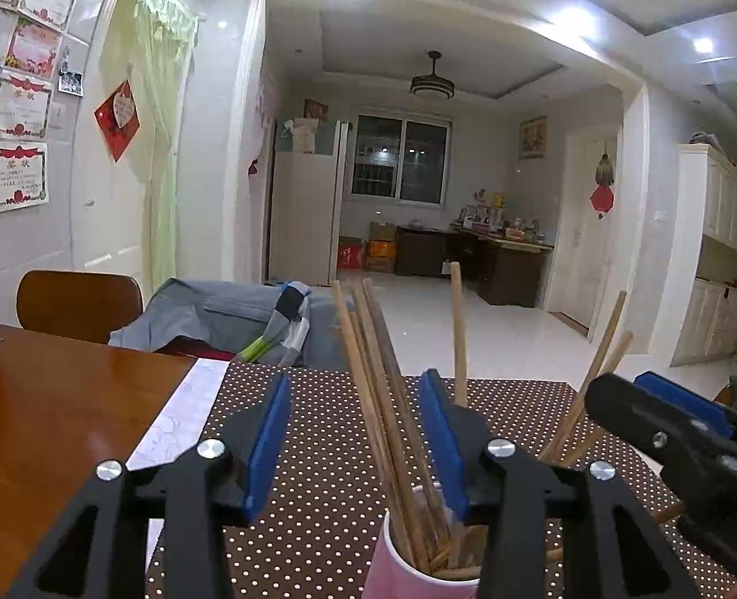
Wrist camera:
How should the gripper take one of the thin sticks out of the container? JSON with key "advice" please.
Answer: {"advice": "Grip one stick near its upper end, clear of the others, and lift it slowly along its length so the container doesn't tip."}
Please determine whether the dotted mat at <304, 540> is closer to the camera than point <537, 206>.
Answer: Yes.
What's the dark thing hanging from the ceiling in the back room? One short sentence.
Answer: It looks like a ceiling light fixture.
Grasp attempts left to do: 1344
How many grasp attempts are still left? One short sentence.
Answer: There are 1344 grasp attempts left.
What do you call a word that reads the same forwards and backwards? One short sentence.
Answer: It's called a palindrome.
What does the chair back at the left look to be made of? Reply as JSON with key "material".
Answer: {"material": "wood"}
